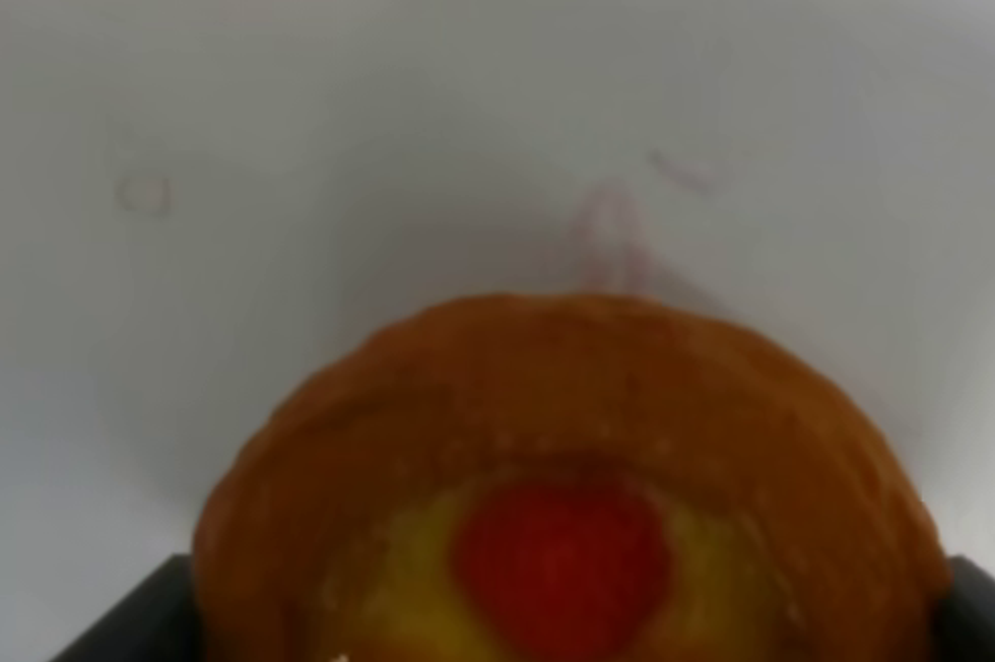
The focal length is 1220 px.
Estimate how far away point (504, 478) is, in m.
0.098
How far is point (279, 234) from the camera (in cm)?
11.3
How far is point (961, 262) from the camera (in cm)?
11.2
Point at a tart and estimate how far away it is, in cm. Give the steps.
Pixel: (561, 543)
Edge pixels: (193, 560), (945, 560)
Span in pixels = 945 - 193 = 752 px
True span: about 6.4 cm
Depth = focal length * true span / span in pixels = 1220 * 6.4 / 752 = 10.4 cm
